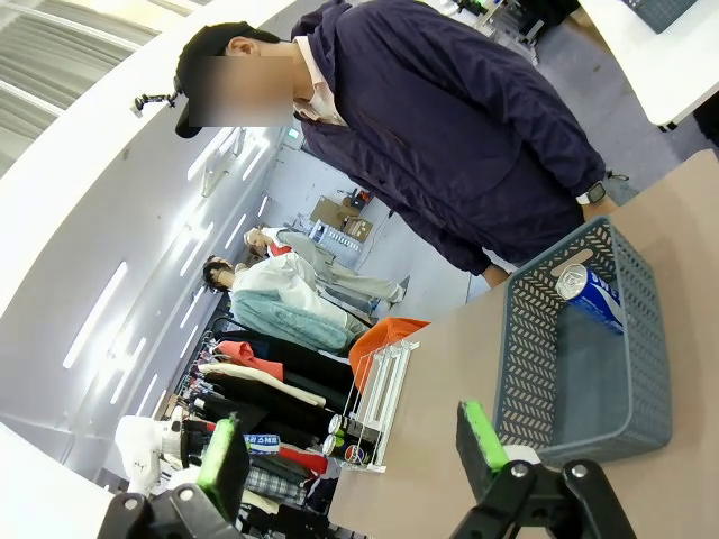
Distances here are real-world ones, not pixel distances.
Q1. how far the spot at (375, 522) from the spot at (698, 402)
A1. 746 mm

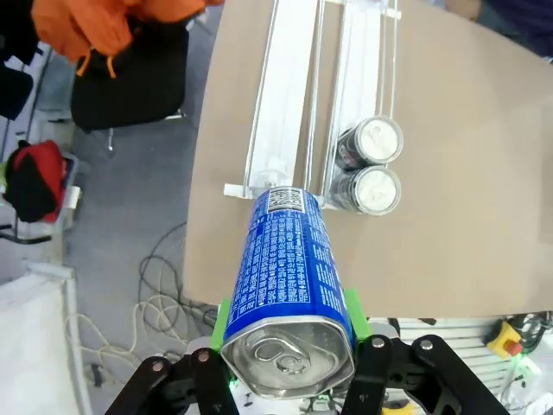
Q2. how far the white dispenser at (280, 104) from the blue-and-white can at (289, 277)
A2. 402 mm

